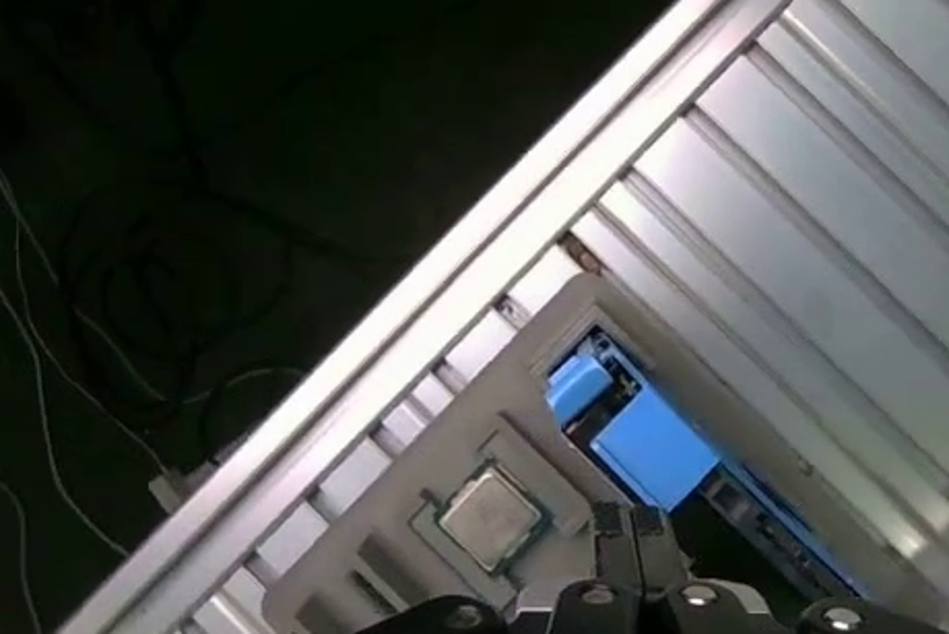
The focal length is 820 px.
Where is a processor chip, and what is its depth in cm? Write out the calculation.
Pixel: (487, 517)
Edges: (460, 488), (520, 548)
Size in pixels = √((520 − 460)² + (548 − 488)²) = 85 px
Real size ≈ 3.5 cm
Distance = focal length × real size / size in pixels = 820 × 3.5 / 85 = 33.8 cm
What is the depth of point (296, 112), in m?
1.211
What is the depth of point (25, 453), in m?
1.208
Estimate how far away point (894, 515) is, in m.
0.357
